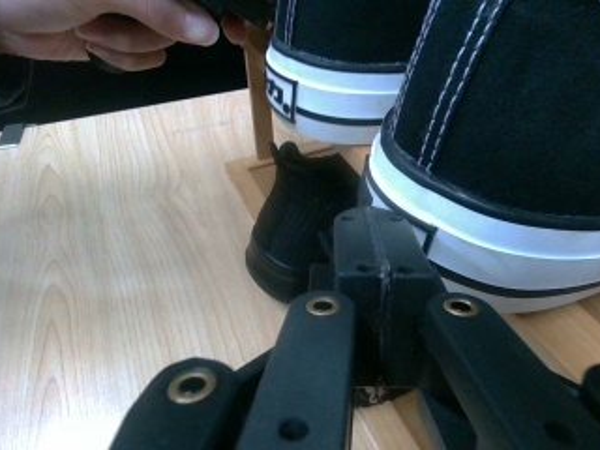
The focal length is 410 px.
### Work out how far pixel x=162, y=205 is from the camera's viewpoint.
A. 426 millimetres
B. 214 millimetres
A

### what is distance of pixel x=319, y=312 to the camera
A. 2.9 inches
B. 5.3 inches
A

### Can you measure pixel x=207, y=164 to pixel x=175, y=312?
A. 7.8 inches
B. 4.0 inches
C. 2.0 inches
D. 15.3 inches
A

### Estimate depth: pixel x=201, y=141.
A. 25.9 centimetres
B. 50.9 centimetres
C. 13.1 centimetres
B

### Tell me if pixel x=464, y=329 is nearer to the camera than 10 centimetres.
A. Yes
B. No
A

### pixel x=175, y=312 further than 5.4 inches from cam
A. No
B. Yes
B

